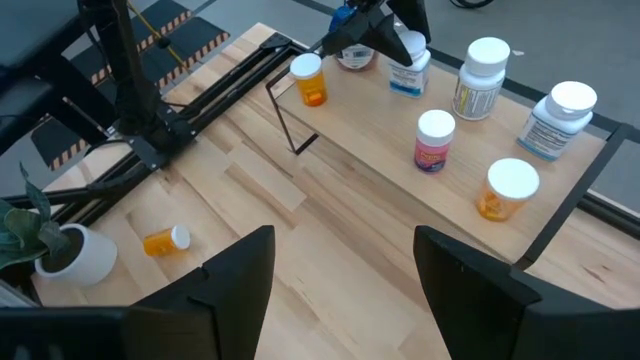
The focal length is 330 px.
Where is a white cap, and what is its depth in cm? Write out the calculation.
Position in the image: (487, 51)
Edge pixels: (467, 51), (506, 61)
Size in pixels = √((506 − 467)² + (61 − 51)²) = 40 px
True size ≈ 4.1 cm
Distance from the camera = focal length × true size / size in pixels = 330 × 4.1 / 40 = 33.8 cm
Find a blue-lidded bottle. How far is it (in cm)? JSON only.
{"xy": [356, 58], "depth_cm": 49.1}
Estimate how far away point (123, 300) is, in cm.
55.9
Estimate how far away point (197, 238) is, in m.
0.59
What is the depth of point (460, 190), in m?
0.39
